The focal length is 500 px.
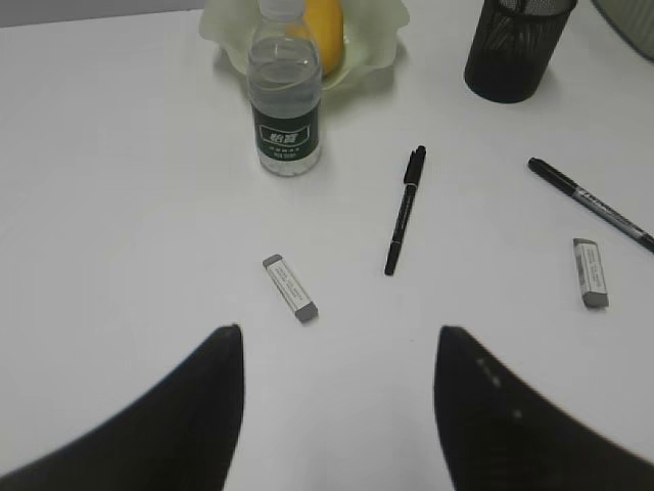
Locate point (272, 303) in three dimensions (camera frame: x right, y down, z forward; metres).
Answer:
(-0.043, 0.060, 0.393)

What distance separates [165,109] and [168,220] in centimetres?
14.1

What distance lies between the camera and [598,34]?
1.960 ft

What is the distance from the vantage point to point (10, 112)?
1.678 feet

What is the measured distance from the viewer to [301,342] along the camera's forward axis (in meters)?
0.375

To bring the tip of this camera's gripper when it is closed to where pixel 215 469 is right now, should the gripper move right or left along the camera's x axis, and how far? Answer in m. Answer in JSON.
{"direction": "left", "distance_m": 0.024}

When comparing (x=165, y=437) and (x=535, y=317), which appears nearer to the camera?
(x=165, y=437)

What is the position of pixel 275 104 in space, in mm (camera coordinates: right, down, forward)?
(-41, -96, 396)

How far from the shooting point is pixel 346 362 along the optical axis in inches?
14.44

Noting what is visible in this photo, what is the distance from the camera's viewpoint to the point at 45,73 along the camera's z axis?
546 mm

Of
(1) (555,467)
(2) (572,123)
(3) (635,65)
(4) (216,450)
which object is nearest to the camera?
(1) (555,467)

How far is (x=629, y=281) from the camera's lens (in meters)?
0.408

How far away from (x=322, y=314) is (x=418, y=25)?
0.393 metres

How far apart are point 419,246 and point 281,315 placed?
5.13 inches

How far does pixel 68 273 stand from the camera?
1.332ft

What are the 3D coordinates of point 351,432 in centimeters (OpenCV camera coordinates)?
(1.6, 13.8, 34.0)

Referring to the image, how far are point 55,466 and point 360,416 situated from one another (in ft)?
0.995

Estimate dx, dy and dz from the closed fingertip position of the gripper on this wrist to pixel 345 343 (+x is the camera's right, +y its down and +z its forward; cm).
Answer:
(1.1, 5.5, 25.5)

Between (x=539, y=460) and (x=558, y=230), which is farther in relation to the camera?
(x=558, y=230)

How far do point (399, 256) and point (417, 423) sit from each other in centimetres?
13.3

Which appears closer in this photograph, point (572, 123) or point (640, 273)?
point (640, 273)

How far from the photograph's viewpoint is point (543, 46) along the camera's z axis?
47.2 centimetres

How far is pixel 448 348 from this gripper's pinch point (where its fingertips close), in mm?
28

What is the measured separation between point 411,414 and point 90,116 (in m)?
0.414

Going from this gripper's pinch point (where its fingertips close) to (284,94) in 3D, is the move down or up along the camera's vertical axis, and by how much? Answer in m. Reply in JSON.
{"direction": "up", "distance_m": 0.134}

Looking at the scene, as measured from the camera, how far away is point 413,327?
38.3cm

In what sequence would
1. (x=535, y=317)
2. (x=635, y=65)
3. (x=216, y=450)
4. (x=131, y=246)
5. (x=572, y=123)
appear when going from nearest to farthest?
(x=216, y=450)
(x=535, y=317)
(x=131, y=246)
(x=572, y=123)
(x=635, y=65)
